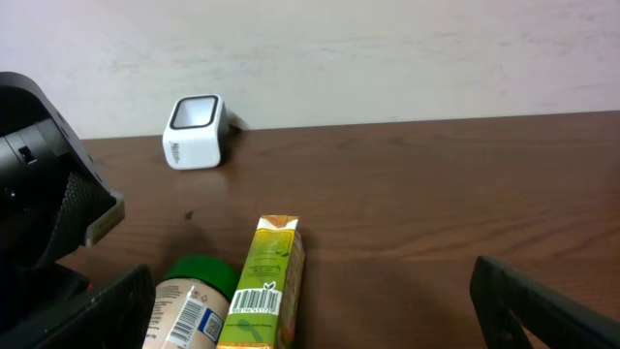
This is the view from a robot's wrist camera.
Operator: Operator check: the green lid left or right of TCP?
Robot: left
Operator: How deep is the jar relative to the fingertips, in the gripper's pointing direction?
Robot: approximately 94 mm
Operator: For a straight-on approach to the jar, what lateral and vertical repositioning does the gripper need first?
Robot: left: 80 mm, down: 97 mm
